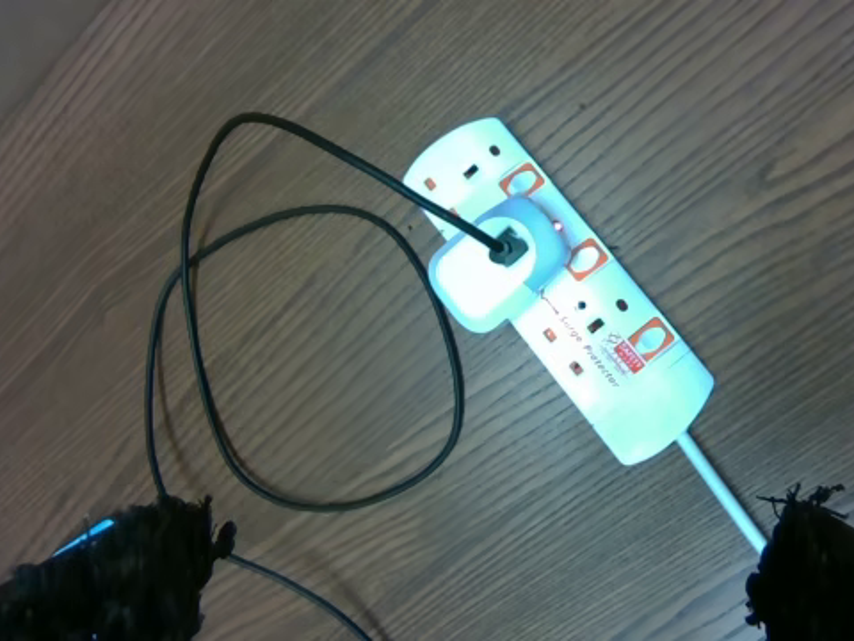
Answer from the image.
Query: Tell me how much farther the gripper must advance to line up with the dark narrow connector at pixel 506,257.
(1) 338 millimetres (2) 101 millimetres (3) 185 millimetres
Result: 3
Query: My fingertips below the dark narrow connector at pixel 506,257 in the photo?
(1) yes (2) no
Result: 1
